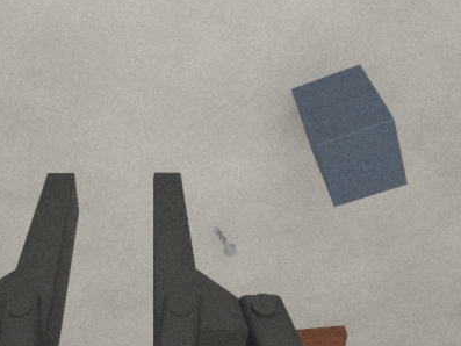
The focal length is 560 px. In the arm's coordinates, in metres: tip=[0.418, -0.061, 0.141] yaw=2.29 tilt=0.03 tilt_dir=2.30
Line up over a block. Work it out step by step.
Block: at (351, 135)
Going straight down, the gripper lands at: (121, 7)
Error right in the image: about 0.087 m
Error up in the image: about -0.035 m
Image right, in the arm's axes = (cos(yaw), sin(yaw)) = (cos(2.29), sin(2.29)) = (-0.659, 0.752)
Image up, in the arm's axes = (-sin(yaw), cos(yaw)) = (-0.752, -0.659)
Move = error right * image right + error up * image up = 0.087 * (-0.659, 0.752) + (-0.035) * (-0.752, -0.659) = (-0.031, 0.088) m
Target = tip + move = (0.418, -0.061) + (-0.031, 0.088) = (0.387, 0.027) m
Length of the move = sqrt((-0.031)^2 + 0.088^2) = 0.093 m
Lined up to begin with (within 0.02 m)? 0.093 >= 0.02, so no
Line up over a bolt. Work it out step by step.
Bolt: at (229, 247)
Going straight down, the gripper lands at: (121, 7)
Error right in the image: about 0.053 m
Error up in the image: about -0.140 m
Image right, in the arm's axes = (cos(yaw), sin(yaw)) = (cos(2.29), sin(2.29)) = (-0.659, 0.752)
Image up, in the arm's axes = (-sin(yaw), cos(yaw)) = (-0.752, -0.659)
Move = error right * image right + error up * image up = 0.053 * (-0.659, 0.752) + (-0.140) * (-0.752, -0.659) = (0.070, 0.132) m
Target = tip + move = (0.418, -0.061) + (0.070, 0.132) = (0.488, 0.071) m
Length of the move = sqrt(0.070^2 + 0.132^2) = 0.149 m
Lined up to begin with (within 0.02 m)? 0.149 >= 0.02, so no
